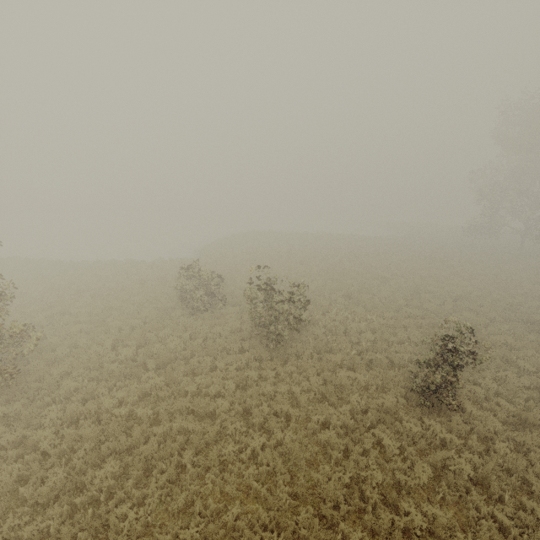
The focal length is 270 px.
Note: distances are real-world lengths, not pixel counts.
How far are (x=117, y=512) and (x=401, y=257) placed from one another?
95.2 ft

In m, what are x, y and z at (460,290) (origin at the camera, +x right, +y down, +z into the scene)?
(14.24, 1.55, 20.20)

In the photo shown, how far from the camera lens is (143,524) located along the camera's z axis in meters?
6.39

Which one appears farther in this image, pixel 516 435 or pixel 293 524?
pixel 516 435

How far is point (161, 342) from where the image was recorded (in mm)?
13773

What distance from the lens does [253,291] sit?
11977 mm

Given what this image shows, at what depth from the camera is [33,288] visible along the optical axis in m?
18.9

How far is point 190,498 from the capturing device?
23.0 feet

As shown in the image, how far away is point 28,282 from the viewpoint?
64.8ft

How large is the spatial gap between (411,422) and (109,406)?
10.5 metres

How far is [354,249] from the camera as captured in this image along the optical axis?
32.2m

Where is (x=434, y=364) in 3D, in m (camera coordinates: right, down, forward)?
(6.04, 3.46, 9.93)

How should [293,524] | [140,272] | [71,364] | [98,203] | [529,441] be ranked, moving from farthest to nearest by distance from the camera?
[98,203]
[140,272]
[71,364]
[529,441]
[293,524]

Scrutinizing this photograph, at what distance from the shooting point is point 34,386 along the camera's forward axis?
1033cm

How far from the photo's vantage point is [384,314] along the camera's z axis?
16.2m

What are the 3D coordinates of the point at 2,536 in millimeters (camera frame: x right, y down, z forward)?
(-5806, 5769, 5852)

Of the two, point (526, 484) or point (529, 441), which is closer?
point (526, 484)

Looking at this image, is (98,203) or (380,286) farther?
(98,203)

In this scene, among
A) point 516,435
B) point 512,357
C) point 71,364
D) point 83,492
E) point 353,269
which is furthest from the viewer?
point 353,269
